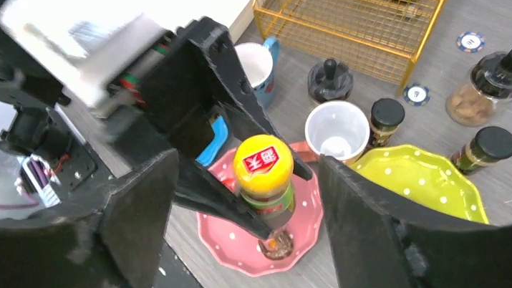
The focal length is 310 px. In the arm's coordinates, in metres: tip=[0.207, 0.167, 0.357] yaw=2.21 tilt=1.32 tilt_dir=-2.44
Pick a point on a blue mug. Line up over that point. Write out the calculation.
Blue mug: at (258, 55)
Where the gripper would land: (255, 170)
Gap right in the image ≈ -0.046 m
Gap up in the image ≈ 0.256 m
Image right, in the arm's axes = (cos(yaw), sin(yaw)) = (cos(2.21), sin(2.21)) = (-0.597, 0.803)
Image up, in the arm's axes = (-sin(yaw), cos(yaw)) = (-0.803, -0.597)
Move = gap right × image right + gap up × image up = -0.046 × (-0.597, 0.803) + 0.256 × (-0.803, -0.597) = (-0.178, -0.190) m
New position = tip + move = (0.207, 0.167) + (-0.178, -0.190) = (0.029, -0.023) m
Length of the move = √((-0.178)² + (-0.190)²) = 0.260 m
Already lined up (within 0.02 m)? 0.260 ≥ 0.02, so no
